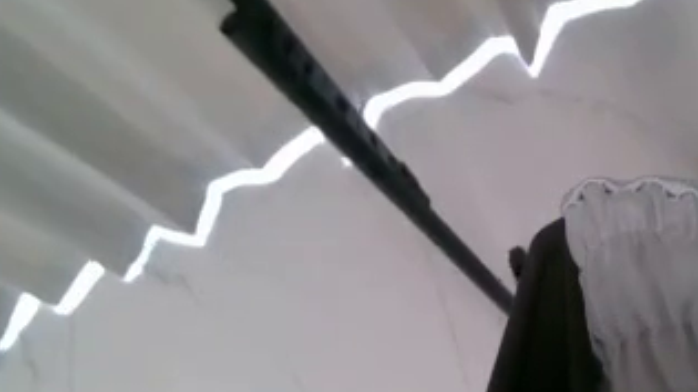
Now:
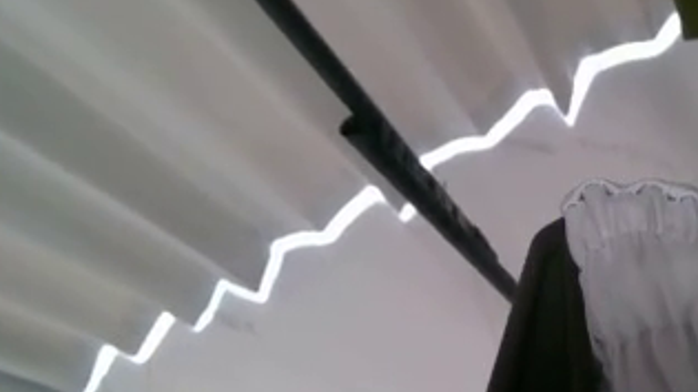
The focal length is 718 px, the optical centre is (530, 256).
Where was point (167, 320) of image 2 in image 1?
[94, 270]
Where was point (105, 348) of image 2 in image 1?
[24, 297]
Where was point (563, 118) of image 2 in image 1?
[527, 68]
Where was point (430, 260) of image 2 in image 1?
[378, 214]
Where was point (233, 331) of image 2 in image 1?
[164, 285]
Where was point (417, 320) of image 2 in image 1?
[361, 278]
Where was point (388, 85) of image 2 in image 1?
[335, 20]
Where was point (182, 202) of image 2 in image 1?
[106, 141]
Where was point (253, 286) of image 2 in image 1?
[188, 238]
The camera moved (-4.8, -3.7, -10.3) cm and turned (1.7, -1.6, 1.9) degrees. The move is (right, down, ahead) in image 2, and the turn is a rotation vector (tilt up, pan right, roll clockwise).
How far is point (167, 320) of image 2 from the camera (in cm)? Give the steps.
Match in image 1: (94, 270)
Lens distortion: small
Corrected for the turn = (94, 270) rotated by (-1.7, 1.6, -1.9) degrees = (121, 305)
Parallax in x = 121 − 167 = -46 px
Pixels from centre = 121 − 530 = -409 px
Depth = (focal length × move right − pixels from centre × move ahead) / parallax = (718 × (-4.8) − (-409) × (-10.3)) / (-46) = (-3446.4 − 4212.7) / (-46) = -7659.1 / (-46) = 166.5 cm
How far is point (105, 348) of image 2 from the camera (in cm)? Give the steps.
Match in image 1: (24, 297)
Lens distortion: small
Corrected for the turn = (24, 297) rotated by (-1.7, 1.6, -1.9) degrees = (54, 334)
Parallax in x = 54 − 105 = -51 px
Pixels from centre = 54 − 530 = -476 px
Depth = (focal length × move right − pixels from centre × move ahead) / parallax = (718 × (-4.8) − (-476) × (-10.3)) / (-51) = (-3446.4 − 4902.8) / (-51) = -8349.2 / (-51) = 163.7 cm
